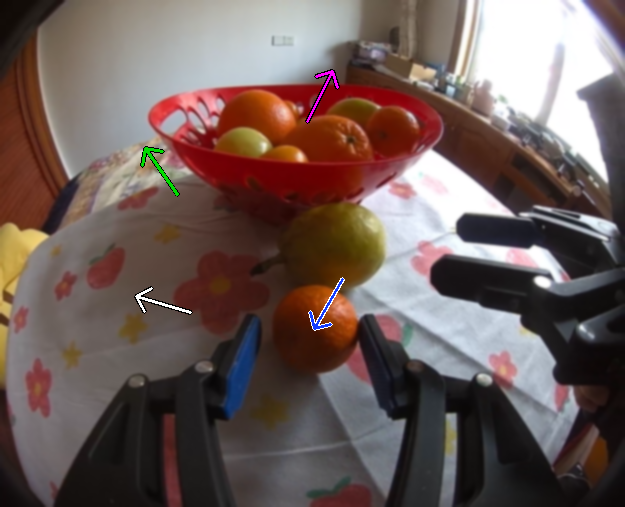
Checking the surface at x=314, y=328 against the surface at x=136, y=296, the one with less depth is the surface at x=314, y=328.
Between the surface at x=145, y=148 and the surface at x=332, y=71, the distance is one hundred sixty-three centimetres.
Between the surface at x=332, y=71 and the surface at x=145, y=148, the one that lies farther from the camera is the surface at x=332, y=71.
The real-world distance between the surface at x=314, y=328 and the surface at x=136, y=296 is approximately fourteen centimetres.
